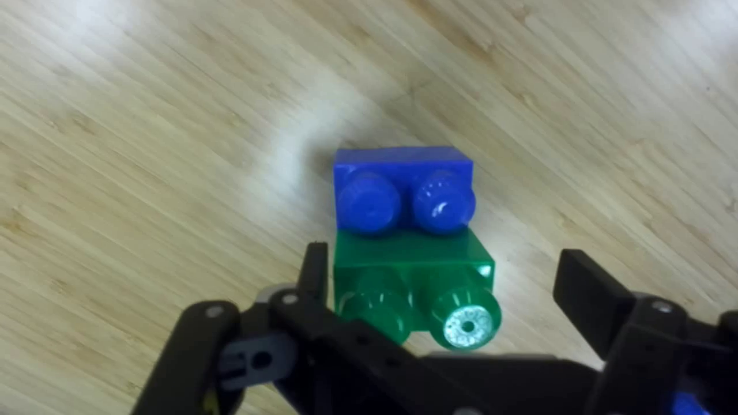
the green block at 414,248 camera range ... 16.5 cm
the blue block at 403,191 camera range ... 17.7 cm
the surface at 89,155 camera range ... 21.7 cm
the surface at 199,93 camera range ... 20.7 cm
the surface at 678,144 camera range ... 22.0 cm
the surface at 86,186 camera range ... 22.2 cm
